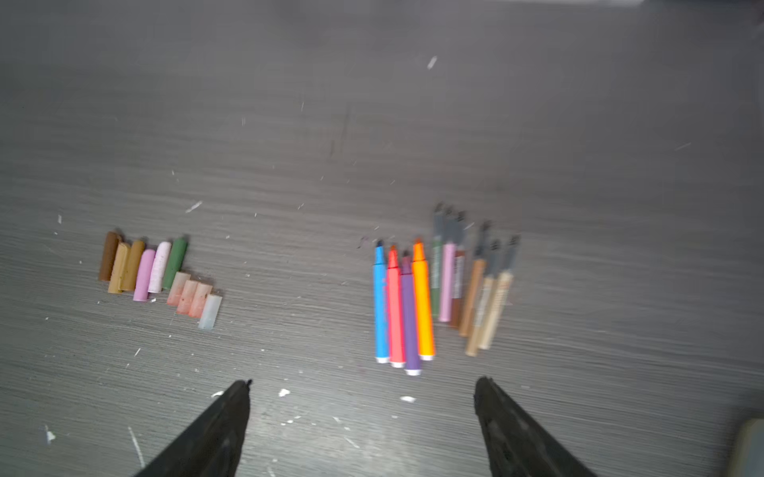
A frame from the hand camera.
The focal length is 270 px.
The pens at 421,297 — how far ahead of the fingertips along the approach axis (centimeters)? 17.4 cm along the approach axis.
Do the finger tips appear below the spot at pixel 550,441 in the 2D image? No.
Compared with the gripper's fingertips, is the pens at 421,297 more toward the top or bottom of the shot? The pens at 421,297 is closer to the top edge than the gripper's fingertips.
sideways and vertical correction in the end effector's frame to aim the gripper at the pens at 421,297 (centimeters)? It's 6.4 cm to the right and 9.7 cm down.
